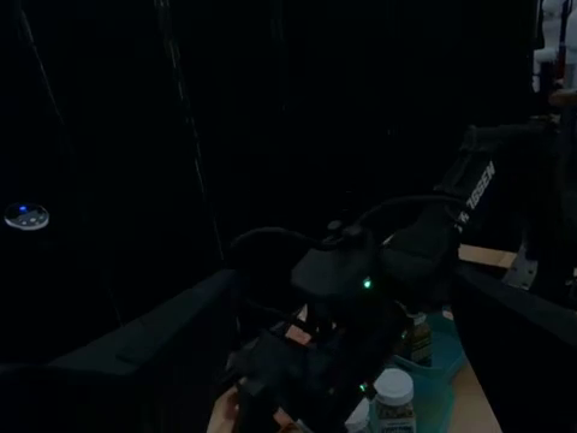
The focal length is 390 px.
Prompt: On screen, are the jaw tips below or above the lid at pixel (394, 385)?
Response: Above

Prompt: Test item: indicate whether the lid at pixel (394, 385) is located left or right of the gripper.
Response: right

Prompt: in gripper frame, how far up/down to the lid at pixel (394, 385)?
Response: 26.4 centimeters down

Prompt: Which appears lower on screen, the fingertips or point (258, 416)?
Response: Point (258, 416)

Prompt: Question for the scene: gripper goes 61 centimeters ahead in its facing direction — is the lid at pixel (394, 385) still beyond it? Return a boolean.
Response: False

